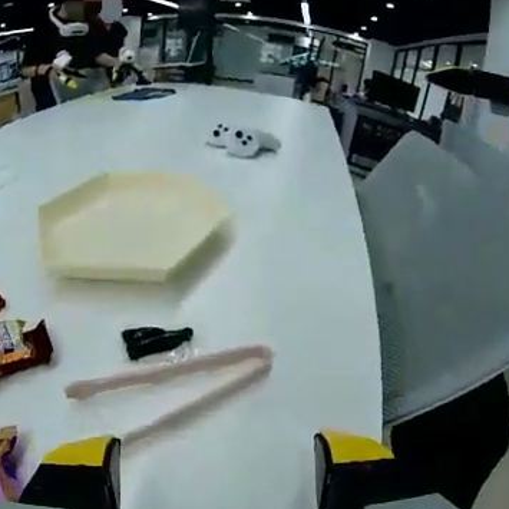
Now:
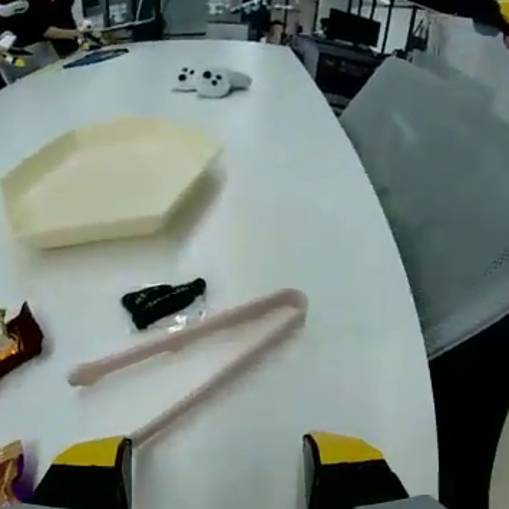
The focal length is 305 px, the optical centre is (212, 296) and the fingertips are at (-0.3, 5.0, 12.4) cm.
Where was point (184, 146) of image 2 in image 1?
[200, 208]
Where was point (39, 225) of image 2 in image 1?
[66, 257]
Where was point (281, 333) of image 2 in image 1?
[249, 378]
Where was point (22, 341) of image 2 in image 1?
[34, 350]
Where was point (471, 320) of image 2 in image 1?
[434, 394]
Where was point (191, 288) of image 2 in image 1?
[179, 335]
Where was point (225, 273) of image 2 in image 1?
[213, 325]
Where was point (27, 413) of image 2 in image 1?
[28, 408]
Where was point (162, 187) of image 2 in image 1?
[174, 243]
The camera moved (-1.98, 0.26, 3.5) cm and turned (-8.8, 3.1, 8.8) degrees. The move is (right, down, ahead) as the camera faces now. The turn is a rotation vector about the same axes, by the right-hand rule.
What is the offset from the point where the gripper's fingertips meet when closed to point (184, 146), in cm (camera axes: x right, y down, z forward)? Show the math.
Match in image 1: (200, 208)
Lens distortion: too large to triangulate
Depth: about 28.3 cm
Right of the camera: about -2.9 cm
Down from the camera: about -15.2 cm
From the fingertips = (right, down, depth) - fingertips = (-2.9, -15.2, 28.3) - (-0.3, 5.0, 12.4) = (-2.6, -20.2, 15.9) cm
Is that point where the fingertips would close? no
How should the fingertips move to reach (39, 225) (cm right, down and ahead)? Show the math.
Match in image 1: (66, 257)
Lens distortion: too large to triangulate
Depth: about 22.5 cm
Right of the camera: about -14.8 cm
Down from the camera: about -6.0 cm
From the fingertips = (right, down, depth) - fingertips = (-14.8, -6.0, 22.5) - (-0.3, 5.0, 12.4) = (-14.5, -11.0, 10.1) cm
Is that point where the fingertips would close? no
